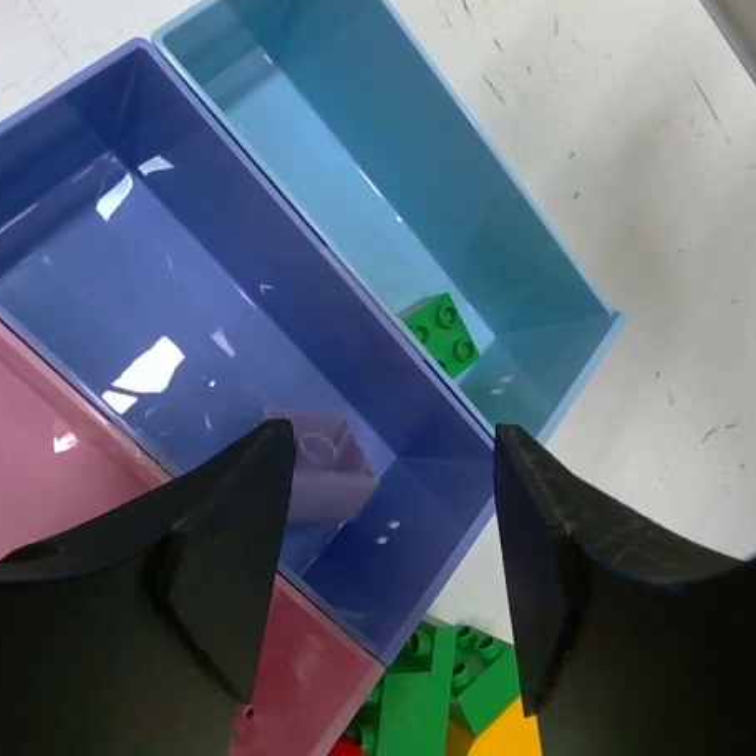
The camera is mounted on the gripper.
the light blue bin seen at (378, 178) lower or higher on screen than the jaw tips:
higher
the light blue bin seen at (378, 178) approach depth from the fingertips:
15cm
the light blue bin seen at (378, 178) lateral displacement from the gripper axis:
1cm left
